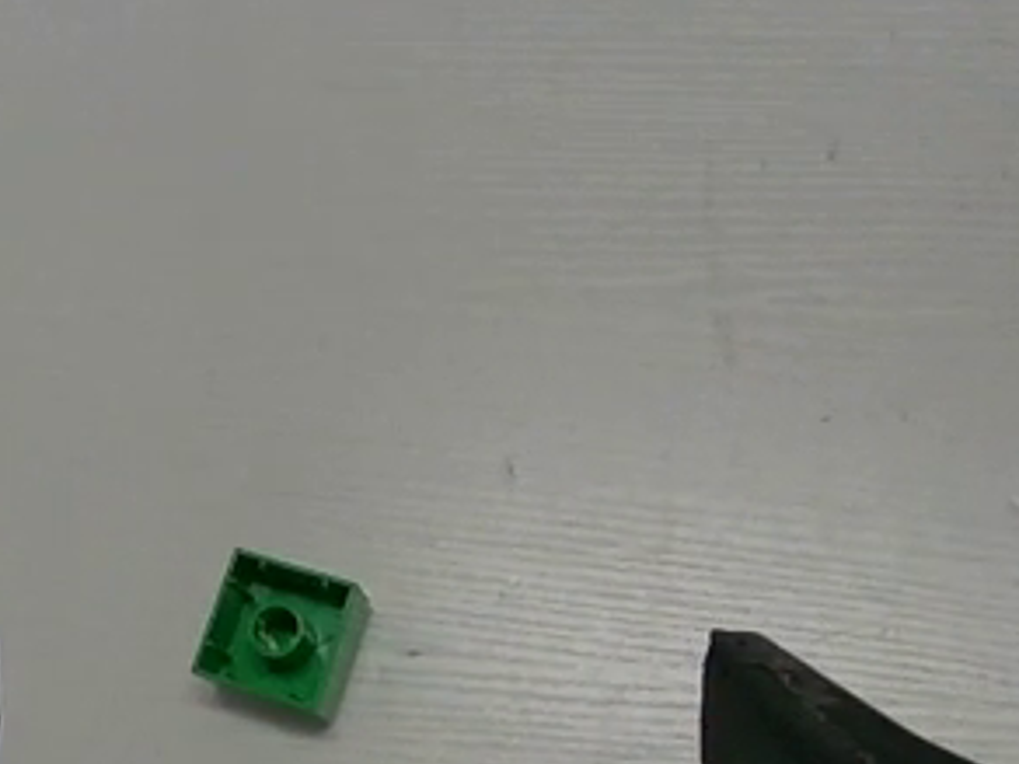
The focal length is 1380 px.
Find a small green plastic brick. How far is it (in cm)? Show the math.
Position in the image: (287, 622)
Opposite edges: (212, 609), (354, 658)
Size in pixels = √((354 − 212)² + (658 − 609)²) = 150 px
True size ≈ 3.6 cm
Depth = focal length × true size / size in pixels = 1380 × 3.6 / 150 = 33.1 cm
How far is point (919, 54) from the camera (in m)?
0.364
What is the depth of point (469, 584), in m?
0.341
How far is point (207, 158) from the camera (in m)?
0.387
